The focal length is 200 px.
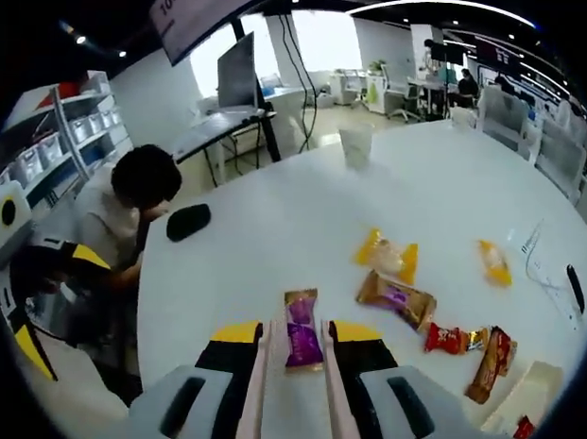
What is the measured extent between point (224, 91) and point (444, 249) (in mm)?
777

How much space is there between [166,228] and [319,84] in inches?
193.42

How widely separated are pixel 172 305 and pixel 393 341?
28.5 centimetres

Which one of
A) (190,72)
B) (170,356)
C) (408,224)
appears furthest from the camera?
(190,72)

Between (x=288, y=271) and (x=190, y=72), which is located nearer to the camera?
(x=288, y=271)

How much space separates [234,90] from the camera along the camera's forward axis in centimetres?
51.7

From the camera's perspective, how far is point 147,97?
2627 millimetres

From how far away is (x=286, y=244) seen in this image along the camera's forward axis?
0.275m

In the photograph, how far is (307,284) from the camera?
0.732 ft

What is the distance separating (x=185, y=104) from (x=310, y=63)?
2.876 metres

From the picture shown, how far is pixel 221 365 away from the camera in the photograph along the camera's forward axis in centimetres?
5.4

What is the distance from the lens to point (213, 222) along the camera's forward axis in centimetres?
35.0

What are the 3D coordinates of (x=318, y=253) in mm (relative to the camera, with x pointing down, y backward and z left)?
(44, -253, -32)

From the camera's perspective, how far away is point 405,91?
7.878ft

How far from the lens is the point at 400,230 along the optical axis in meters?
0.251

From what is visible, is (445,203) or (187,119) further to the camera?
(187,119)

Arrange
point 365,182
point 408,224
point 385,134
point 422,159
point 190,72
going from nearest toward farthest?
point 408,224 < point 365,182 < point 422,159 < point 385,134 < point 190,72

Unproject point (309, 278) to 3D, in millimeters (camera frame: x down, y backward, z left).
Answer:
(70, -228, -19)

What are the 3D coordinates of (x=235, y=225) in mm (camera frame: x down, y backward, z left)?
(9, -329, 97)

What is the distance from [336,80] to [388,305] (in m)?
4.655

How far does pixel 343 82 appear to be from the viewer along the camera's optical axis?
3463 millimetres

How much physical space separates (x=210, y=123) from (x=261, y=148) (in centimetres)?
215.3

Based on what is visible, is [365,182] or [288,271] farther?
[365,182]
